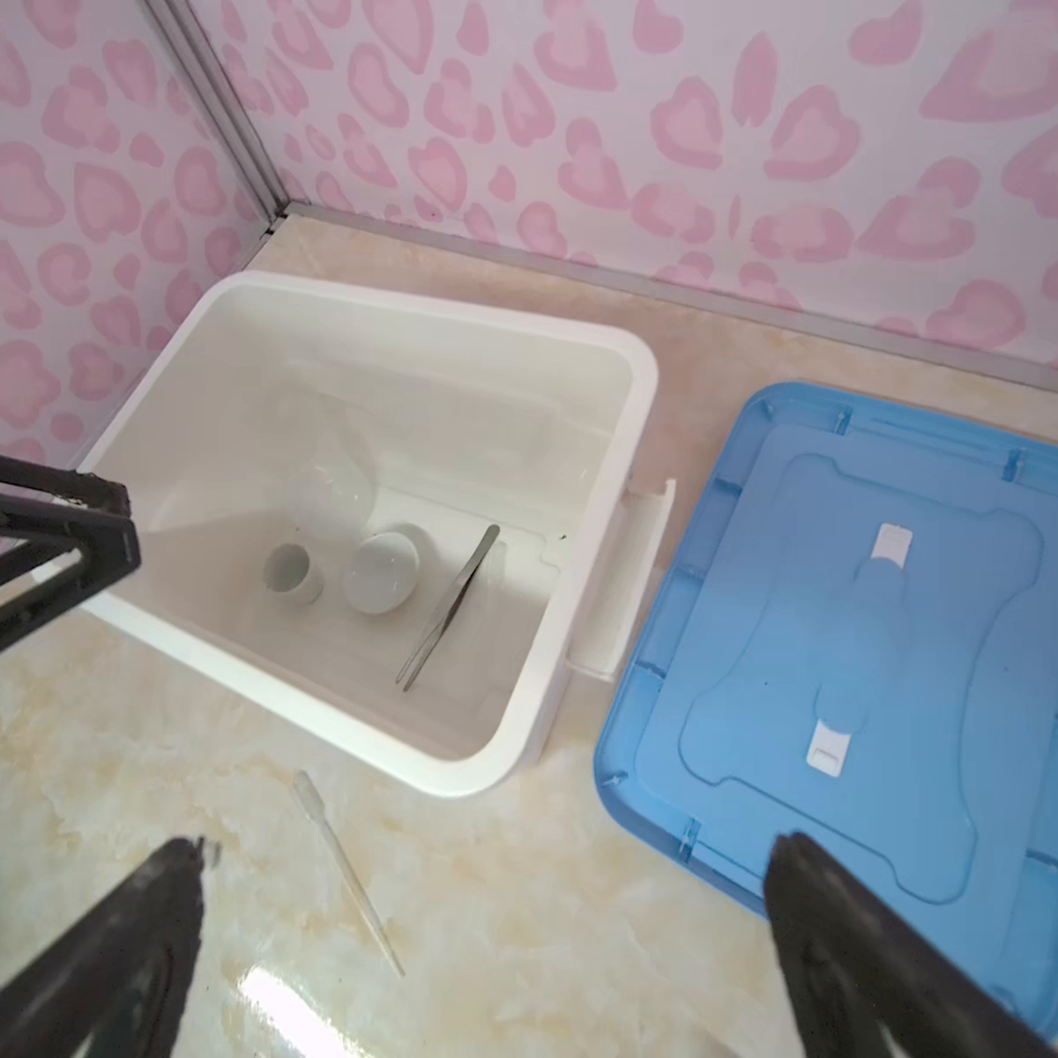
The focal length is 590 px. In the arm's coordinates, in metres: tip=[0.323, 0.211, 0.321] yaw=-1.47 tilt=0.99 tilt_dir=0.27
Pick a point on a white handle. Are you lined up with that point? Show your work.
White handle: at (642, 519)
Where the gripper would land if lowered straight down: (605, 877)
Error right in the picture: about 0.042 m
Error up in the picture: about 0.141 m
Picture right, in the arm's axes = (cos(yaw), sin(yaw)) = (cos(-1.47), sin(-1.47)) = (0.101, -0.995)
Picture up, in the arm's axes = (-sin(yaw), cos(yaw)) = (0.995, 0.101)
Move = error right * picture right + error up * picture up = 0.042 * (0.101, -0.995) + 0.141 * (0.995, 0.101) = (0.145, -0.028) m
Target = tip + move = (0.323, 0.211) + (0.145, -0.028) = (0.468, 0.183) m
Length of the move = sqrt(0.145^2 + (-0.028)^2) = 0.148 m
Lined up (within 0.02 m)? 0.148 >= 0.02, so no
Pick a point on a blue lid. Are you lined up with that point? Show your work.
Blue lid: at (877, 681)
Where the gripper would land if lowered straight down: (605, 877)
Error right in the picture: about 0.177 m
Error up in the picture: about 0.099 m
Picture right, in the arm's axes = (cos(yaw), sin(yaw)) = (cos(-1.47), sin(-1.47)) = (0.101, -0.995)
Picture up, in the arm's axes = (-sin(yaw), cos(yaw)) = (0.995, 0.101)
Move = error right * picture right + error up * picture up = 0.177 * (0.101, -0.995) + 0.099 * (0.995, 0.101) = (0.116, -0.166) m
Target = tip + move = (0.323, 0.211) + (0.116, -0.166) = (0.439, 0.045) m
Length of the move = sqrt(0.116^2 + (-0.166)^2) = 0.203 m
Lined up (within 0.02 m)? 0.203 >= 0.02, so no
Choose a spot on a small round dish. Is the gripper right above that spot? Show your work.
Small round dish: at (377, 582)
Where the gripper would land if lowered straight down: (605, 877)
Error right in the picture: about -0.154 m
Error up in the picture: about 0.189 m
Picture right, in the arm's axes = (cos(yaw), sin(yaw)) = (cos(-1.47), sin(-1.47)) = (0.101, -0.995)
Picture up, in the arm's axes = (-sin(yaw), cos(yaw)) = (0.995, 0.101)
Move = error right * picture right + error up * picture up = -0.154 * (0.101, -0.995) + 0.189 * (0.995, 0.101) = (0.173, 0.172) m
Target = tip + move = (0.323, 0.211) + (0.173, 0.172) = (0.496, 0.383) m
Length of the move = sqrt(0.173^2 + 0.172^2) = 0.244 m
Lined up (within 0.02 m)? 0.244 >= 0.02, so no
